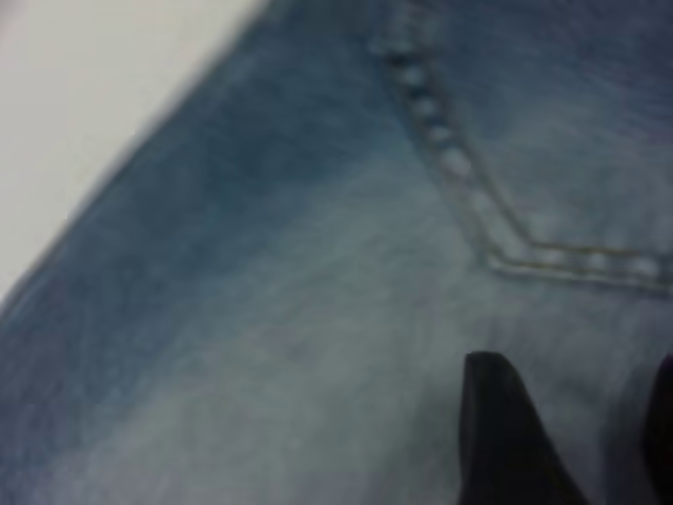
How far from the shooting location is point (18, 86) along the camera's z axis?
0.247m

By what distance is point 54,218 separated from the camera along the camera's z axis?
214 mm

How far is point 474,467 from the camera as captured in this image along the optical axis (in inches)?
3.42

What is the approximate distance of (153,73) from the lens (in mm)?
221

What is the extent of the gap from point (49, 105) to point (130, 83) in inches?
1.44

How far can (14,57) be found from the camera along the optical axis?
0.255 meters

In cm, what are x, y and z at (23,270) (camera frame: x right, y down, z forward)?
(-10.3, 0.4, 21.0)

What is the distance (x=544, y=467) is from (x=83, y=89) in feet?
0.688

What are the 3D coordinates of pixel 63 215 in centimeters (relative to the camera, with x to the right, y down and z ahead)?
(-9.2, -1.5, 21.3)

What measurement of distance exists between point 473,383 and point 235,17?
0.155 m

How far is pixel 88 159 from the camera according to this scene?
218 mm

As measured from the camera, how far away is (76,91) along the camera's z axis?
0.235m

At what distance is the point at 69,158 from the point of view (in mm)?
221

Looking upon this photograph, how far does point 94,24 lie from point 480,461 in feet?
0.738

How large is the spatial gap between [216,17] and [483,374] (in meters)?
0.161

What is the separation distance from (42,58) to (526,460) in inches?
9.31

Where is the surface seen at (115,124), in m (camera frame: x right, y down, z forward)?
(-0.077, -0.046, 0.219)

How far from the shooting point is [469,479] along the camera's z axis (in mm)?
84
